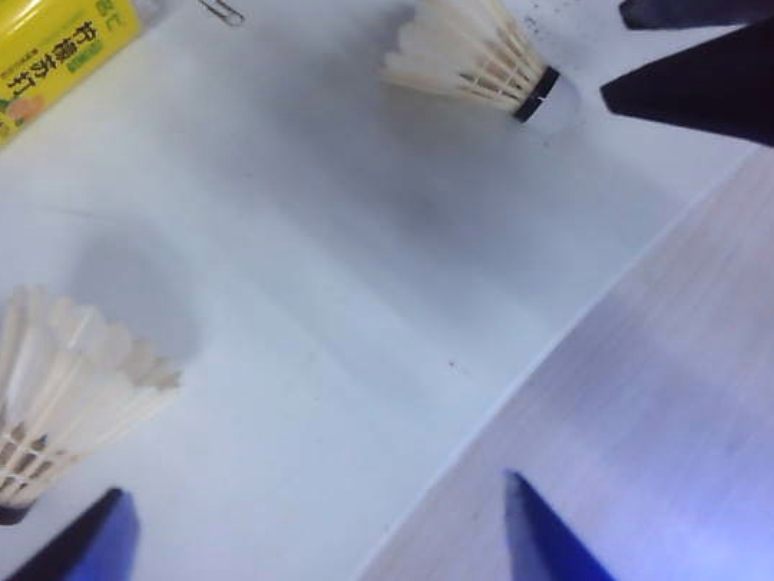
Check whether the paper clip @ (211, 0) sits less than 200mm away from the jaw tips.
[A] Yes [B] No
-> [B] No
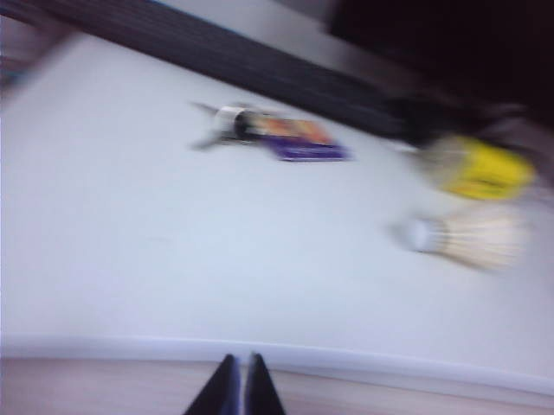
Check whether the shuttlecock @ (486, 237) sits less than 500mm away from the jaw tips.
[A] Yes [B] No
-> [A] Yes
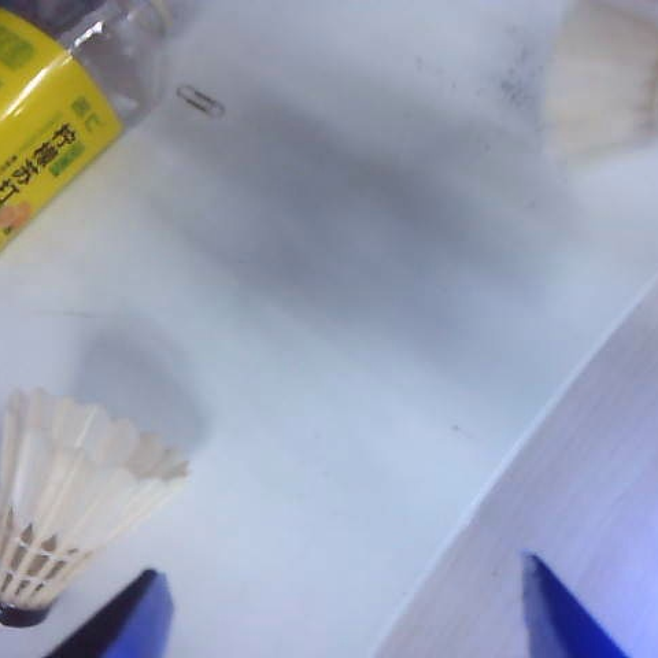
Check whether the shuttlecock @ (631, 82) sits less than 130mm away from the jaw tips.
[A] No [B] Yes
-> [A] No
